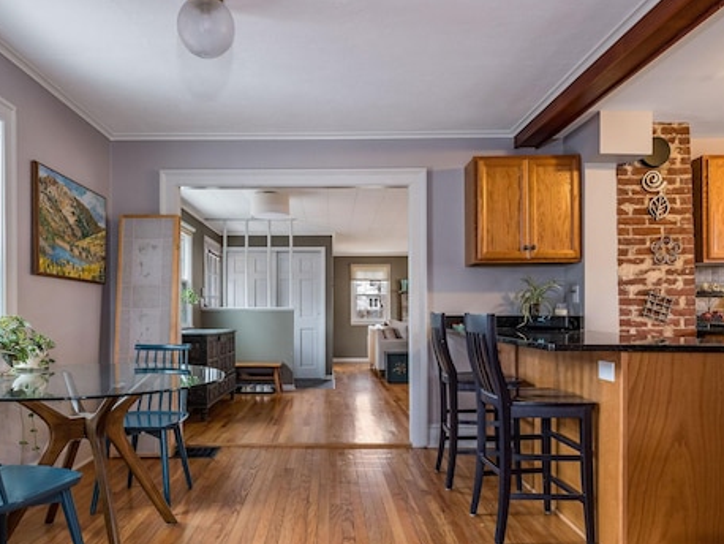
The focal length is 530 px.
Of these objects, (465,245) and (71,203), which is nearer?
(71,203)

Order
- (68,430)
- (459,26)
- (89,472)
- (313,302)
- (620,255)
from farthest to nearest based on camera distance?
1. (313,302)
2. (620,255)
3. (89,472)
4. (459,26)
5. (68,430)

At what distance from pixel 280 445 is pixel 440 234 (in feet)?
6.82

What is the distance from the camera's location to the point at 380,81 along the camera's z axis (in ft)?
10.8

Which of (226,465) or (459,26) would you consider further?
(226,465)

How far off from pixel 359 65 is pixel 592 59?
1271 mm

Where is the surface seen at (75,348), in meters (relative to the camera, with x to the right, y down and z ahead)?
(-1.95, 0.52, 3.38)

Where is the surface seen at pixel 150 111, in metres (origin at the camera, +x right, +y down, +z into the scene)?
(-1.48, -1.11, 3.66)

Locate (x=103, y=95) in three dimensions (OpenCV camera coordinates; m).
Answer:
(-1.68, -1.13, 3.37)

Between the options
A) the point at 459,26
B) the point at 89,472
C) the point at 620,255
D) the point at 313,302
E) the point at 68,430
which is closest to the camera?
the point at 68,430

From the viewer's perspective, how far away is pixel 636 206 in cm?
392

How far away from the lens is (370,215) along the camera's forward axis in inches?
290

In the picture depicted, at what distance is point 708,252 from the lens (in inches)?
163

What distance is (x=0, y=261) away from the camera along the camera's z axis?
2.65 metres

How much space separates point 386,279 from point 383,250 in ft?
2.64

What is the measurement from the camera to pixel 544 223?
3.88 metres

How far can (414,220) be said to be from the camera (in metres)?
4.20

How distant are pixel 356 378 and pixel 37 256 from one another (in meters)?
5.98

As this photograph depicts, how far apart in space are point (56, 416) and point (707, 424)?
8.92 ft

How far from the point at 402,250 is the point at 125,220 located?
7781 millimetres

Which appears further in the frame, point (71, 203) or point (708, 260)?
point (708, 260)

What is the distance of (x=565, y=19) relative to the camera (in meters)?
2.72

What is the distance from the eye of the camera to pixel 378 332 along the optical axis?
9149mm
